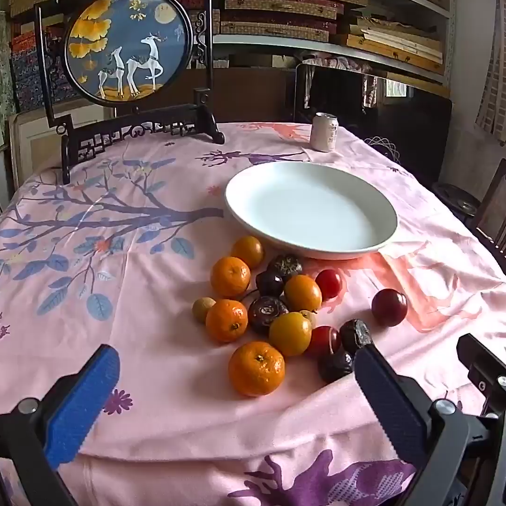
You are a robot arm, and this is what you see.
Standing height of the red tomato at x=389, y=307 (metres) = 0.03
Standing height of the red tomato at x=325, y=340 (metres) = 0.02
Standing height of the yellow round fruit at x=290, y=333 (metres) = 0.04
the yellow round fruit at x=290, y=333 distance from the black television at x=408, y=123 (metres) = 1.53
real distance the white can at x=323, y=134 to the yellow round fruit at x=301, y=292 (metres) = 0.50
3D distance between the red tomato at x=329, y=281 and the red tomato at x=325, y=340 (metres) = 0.08
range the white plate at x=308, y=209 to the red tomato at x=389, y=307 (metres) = 0.21
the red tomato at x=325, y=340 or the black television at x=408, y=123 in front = red tomato
